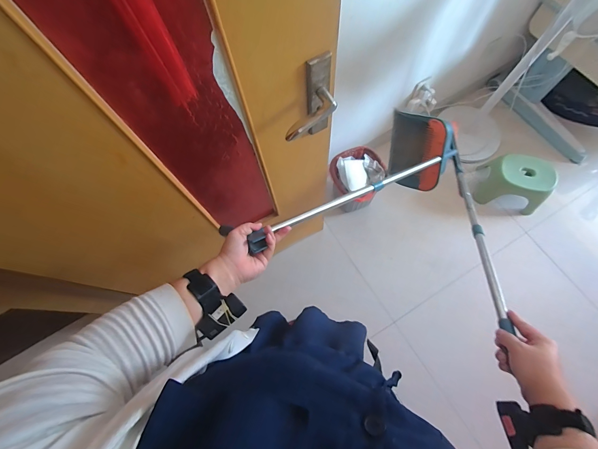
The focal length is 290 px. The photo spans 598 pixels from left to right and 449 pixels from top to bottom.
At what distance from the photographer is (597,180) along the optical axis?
201.3 cm

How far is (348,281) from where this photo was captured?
143.9 centimetres

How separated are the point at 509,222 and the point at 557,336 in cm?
55.0

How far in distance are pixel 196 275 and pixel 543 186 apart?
5.218 ft

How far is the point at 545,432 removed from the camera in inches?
14.55

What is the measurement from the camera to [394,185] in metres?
1.511

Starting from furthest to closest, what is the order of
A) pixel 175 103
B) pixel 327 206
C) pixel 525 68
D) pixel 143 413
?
pixel 525 68
pixel 327 206
pixel 175 103
pixel 143 413

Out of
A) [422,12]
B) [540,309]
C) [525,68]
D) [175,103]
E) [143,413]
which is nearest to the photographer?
[143,413]

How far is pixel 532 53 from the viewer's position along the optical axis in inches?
44.22

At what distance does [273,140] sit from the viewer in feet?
2.256

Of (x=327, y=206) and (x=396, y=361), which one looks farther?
(x=396, y=361)

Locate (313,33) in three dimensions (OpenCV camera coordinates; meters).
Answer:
(0.023, -0.309, 0.475)

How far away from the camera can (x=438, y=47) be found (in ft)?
3.859

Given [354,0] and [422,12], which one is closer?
[354,0]

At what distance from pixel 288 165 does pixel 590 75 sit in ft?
4.895

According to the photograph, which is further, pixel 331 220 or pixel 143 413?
pixel 331 220

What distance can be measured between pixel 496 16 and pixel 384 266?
1.174m

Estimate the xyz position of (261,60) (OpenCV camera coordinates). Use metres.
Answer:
(-0.060, -0.262, 0.468)

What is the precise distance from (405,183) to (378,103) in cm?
46.3

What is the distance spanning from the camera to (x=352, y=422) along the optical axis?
247 millimetres

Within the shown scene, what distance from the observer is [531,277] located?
137.0 centimetres

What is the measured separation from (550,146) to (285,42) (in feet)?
5.472

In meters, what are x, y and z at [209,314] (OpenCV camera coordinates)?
(-0.131, 0.132, 0.432)
